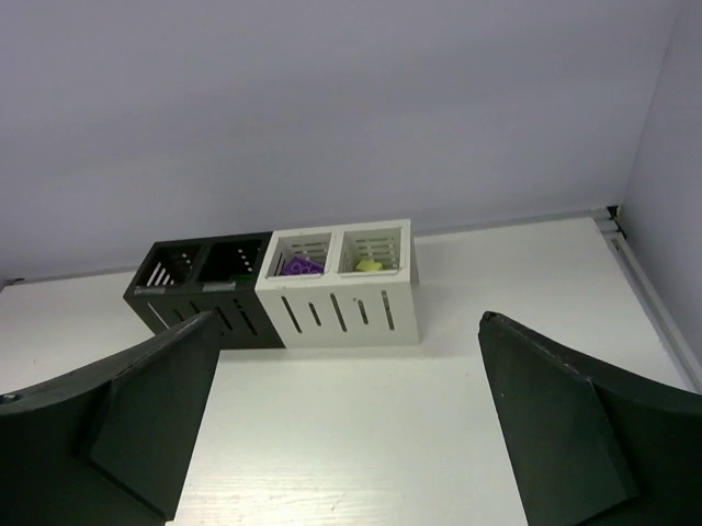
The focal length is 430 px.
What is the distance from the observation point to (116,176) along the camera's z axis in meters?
0.706

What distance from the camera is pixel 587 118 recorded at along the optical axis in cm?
59.0

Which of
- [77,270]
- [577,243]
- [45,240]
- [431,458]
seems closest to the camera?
[431,458]

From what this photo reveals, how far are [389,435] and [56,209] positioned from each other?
0.695m

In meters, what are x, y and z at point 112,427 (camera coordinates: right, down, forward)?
(-0.046, 0.033, 0.085)

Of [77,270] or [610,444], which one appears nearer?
[610,444]

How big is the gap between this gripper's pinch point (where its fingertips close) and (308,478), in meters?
0.397

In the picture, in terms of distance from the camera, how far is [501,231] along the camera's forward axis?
2.247 ft

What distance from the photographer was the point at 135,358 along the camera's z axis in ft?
0.330

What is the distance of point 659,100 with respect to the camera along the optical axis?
54.9 cm

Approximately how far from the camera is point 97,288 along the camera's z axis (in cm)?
79.0

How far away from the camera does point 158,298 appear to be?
1.810 feet

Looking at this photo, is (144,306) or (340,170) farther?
(340,170)

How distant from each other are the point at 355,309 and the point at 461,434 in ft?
0.602

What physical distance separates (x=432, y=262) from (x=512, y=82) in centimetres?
27.3

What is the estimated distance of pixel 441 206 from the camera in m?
0.711

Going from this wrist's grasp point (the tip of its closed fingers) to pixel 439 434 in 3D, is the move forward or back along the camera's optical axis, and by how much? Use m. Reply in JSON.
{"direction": "forward", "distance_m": 0.333}

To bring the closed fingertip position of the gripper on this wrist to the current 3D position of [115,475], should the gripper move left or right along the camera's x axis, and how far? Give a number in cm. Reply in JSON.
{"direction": "left", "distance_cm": 4.7}

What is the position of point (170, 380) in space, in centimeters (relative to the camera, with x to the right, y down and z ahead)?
(-4.6, 3.1, 11.1)

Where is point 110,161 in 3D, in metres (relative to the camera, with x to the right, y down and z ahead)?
(-0.379, -0.160, 0.686)

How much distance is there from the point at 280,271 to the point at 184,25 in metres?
0.330

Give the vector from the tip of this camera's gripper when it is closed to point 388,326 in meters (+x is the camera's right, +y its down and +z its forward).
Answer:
(0.052, 0.060, 0.395)

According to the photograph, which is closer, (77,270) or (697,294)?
(697,294)

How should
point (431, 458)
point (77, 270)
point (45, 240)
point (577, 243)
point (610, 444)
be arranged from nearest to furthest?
point (610, 444) < point (431, 458) < point (577, 243) < point (45, 240) < point (77, 270)

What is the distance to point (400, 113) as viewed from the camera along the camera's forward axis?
60.2 centimetres

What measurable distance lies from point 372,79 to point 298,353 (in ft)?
1.256

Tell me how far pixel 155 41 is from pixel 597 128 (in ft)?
1.994
